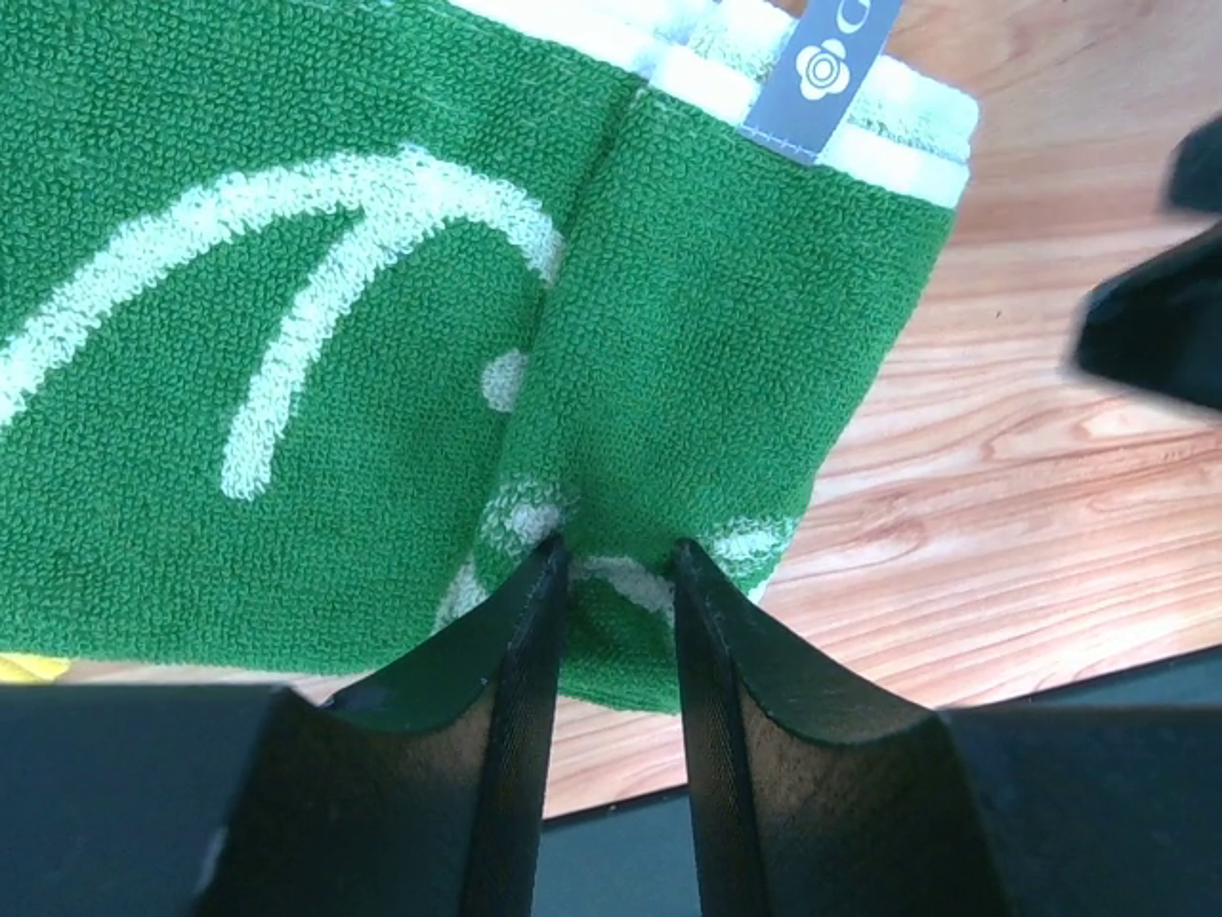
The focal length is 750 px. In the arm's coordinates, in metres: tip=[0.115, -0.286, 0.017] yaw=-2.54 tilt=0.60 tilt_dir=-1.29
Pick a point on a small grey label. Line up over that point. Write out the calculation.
Small grey label: at (829, 56)
Going straight down, the gripper lands at: (618, 566)
Error right in the picture ≈ 0.025 m
Error up in the picture ≈ 0.088 m
Picture right, in the arm's axes = (cos(yaw), sin(yaw)) = (cos(-2.54), sin(-2.54)) = (-0.824, -0.566)
Picture up, in the arm's axes = (-sin(yaw), cos(yaw)) = (0.566, -0.824)
Move = error right × picture right + error up × picture up = 0.025 × (-0.824, -0.566) + 0.088 × (0.566, -0.824) = (0.029, -0.087) m
Target = tip + move = (0.115, -0.286) + (0.029, -0.087) = (0.144, -0.373) m
Length of the move = √(0.029² + (-0.087)²) = 0.092 m
Lined up before the move (within 0.02 m)? 0.092 ≥ 0.02, so no
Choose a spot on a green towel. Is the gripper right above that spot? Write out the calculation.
Green towel: at (316, 377)
Going straight down, the gripper lands at: (618, 566)
Error right in the picture ≈ -0.051 m
Error up in the picture ≈ 0.041 m
Picture right, in the arm's axes = (cos(yaw), sin(yaw)) = (cos(-2.54), sin(-2.54)) = (-0.824, -0.566)
Picture up, in the arm's axes = (-sin(yaw), cos(yaw)) = (0.566, -0.824)
Move = error right × picture right + error up × picture up = -0.051 × (-0.824, -0.566) + 0.041 × (0.566, -0.824) = (0.065, -0.005) m
Target = tip + move = (0.115, -0.286) + (0.065, -0.005) = (0.180, -0.291) m
Length of the move = √(0.065² + (-0.005)²) = 0.065 m
Lined up (within 0.02 m)? 0.065 ≥ 0.02, so no
